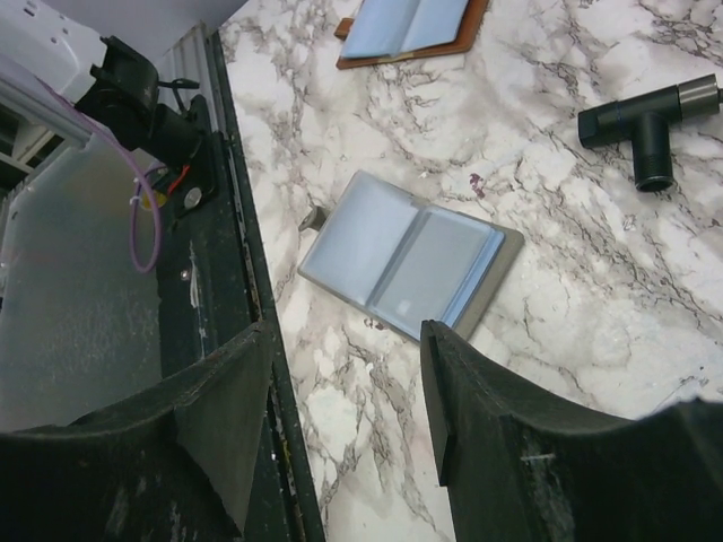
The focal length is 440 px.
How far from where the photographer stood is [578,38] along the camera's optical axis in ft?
1.124

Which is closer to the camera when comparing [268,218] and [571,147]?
[571,147]

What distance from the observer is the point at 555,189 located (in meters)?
0.310

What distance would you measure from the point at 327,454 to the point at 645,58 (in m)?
0.366

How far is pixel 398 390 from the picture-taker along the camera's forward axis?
0.319 m

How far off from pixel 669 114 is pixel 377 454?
0.288 meters

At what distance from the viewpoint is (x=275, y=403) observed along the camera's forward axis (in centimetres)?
37.2

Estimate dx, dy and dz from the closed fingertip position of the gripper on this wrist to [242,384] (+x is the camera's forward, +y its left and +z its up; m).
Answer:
(-0.036, 0.026, -0.009)

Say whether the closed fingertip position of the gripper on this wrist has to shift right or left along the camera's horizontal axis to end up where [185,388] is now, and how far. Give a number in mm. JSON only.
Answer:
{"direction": "left", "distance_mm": 31}

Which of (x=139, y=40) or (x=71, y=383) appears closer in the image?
(x=71, y=383)

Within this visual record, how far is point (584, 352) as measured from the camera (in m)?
0.265

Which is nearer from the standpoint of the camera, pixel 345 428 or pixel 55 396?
pixel 345 428

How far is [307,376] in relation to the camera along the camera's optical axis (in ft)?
1.194

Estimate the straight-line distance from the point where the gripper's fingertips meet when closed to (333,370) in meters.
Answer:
0.212

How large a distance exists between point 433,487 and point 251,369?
20.9 centimetres

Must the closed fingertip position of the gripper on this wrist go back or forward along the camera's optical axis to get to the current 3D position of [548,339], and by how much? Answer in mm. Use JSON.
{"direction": "forward", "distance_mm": 129}

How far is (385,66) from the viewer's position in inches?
17.64

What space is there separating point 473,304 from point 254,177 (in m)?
0.304

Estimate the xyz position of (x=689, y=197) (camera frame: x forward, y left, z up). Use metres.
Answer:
(0.264, -0.196, 0.047)

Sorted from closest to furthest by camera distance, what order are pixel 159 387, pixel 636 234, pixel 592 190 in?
pixel 159 387 → pixel 636 234 → pixel 592 190

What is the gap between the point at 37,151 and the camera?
2252 mm

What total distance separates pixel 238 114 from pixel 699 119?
0.482 metres

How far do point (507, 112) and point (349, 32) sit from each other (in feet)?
0.724

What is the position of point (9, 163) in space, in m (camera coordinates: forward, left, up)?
(2.269, 1.845, 0.577)

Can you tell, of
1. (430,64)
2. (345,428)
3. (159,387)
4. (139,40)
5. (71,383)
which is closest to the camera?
(159,387)

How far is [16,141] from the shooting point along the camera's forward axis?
2347 mm

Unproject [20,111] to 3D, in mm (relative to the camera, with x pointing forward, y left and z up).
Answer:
(722, 568, 269)
